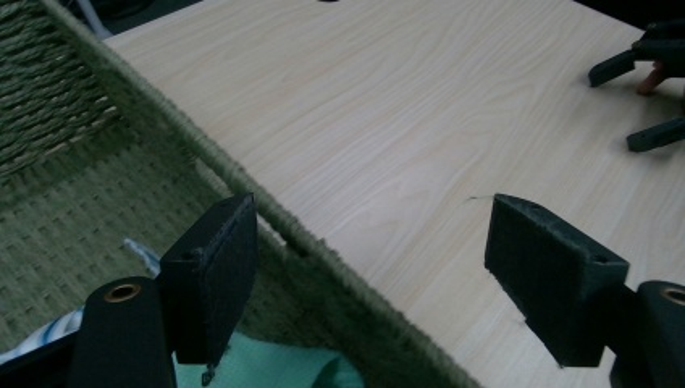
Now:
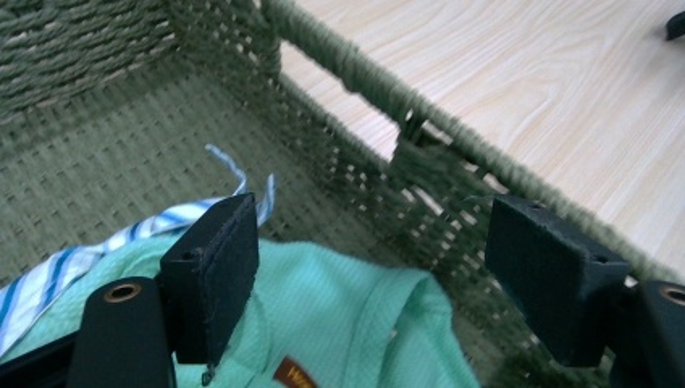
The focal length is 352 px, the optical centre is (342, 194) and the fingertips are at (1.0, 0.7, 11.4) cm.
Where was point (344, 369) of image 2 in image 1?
out of view
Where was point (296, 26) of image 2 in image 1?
[190, 142]
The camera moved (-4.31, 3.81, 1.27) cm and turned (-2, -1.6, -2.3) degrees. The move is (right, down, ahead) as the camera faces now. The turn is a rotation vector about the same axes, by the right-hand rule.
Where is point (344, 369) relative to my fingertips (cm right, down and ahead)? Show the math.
Same point in image 1: out of view, so can't triangulate
Estimated depth ~ 16.0 cm
Right of the camera = (x - centre x) * depth / focal length = (344 - 342) * 16.0 / 352 = 0.1 cm
Down from the camera = (y - centre y) * depth / focal length = (369 - 194) * 16.0 / 352 = 8.0 cm
Offset = (right, down, depth) - fingertips = (0.1, 8.0, 16.0) - (1.0, 0.7, 11.4) = (-0.9, 7.3, 4.6) cm
Between the fingers? no
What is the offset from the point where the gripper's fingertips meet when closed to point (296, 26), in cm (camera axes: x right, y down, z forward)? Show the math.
Same point in image 1: (190, 142)
Lens distortion: small
Corrected for the turn = (190, 142) rotated by (2, 1.6, 2.3) degrees = (203, 124)
Parallax in y = 124 - 26 = 98 px
Pixels from centre = 124 - 194 = -70 px
Depth = (focal length * move down - pixels from centre * move ahead) / parallax = (352 * 3.81 - (-70) * 1.27) / 98 = (1341.12 - (-88.9)) / 98 = 1430.02 / 98 = 14.6 cm
Right of the camera = (x - centre x) * depth / focal length = (296 - 342) * 14.6 / 352 = -1.9 cm
Down from the camera = (y - centre y) * depth / focal length = (26 - 194) * 14.6 / 352 = -7.0 cm
Offset = (right, down, depth) - fingertips = (-1.9, -7.0, 14.6) - (1.0, 0.7, 11.4) = (-2.9, -7.7, 3.2) cm
Between the fingers? no
